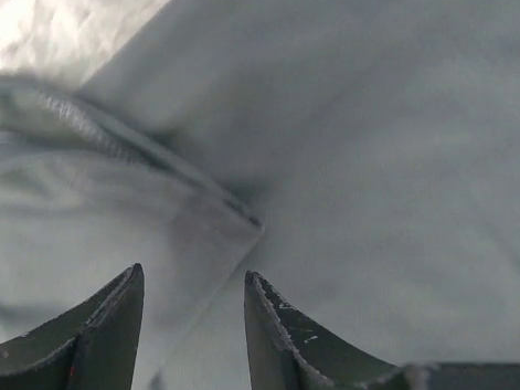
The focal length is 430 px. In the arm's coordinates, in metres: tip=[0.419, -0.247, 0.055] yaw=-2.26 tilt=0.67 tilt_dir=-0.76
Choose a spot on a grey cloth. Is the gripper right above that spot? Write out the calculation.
Grey cloth: at (370, 101)
Where the gripper would land: (192, 250)
Error right in the image ≈ 0.071 m
Error up in the image ≈ 0.063 m
Image right, in the arm's axes = (cos(yaw), sin(yaw)) = (cos(-2.26), sin(-2.26)) = (-0.636, -0.772)
Image up, in the arm's axes = (-sin(yaw), cos(yaw)) = (0.772, -0.636)
Move = error right × image right + error up × image up = 0.071 × (-0.636, -0.772) + 0.063 × (0.772, -0.636) = (0.003, -0.095) m
Target = tip + move = (0.419, -0.247) + (0.003, -0.095) = (0.422, -0.342) m
Length of the move = √(0.003² + (-0.095)²) = 0.095 m
Lined up (within 0.02 m)? 0.095 ≥ 0.02, so no
